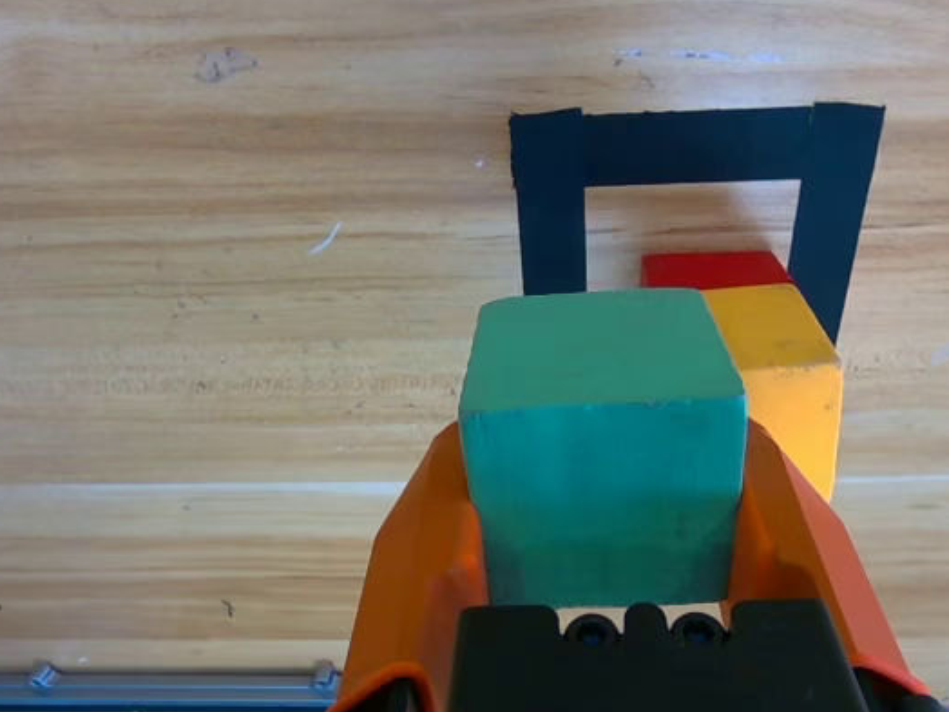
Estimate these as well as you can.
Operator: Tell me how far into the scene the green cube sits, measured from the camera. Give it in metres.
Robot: 0.107 m
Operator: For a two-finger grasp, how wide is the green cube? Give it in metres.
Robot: 0.042 m
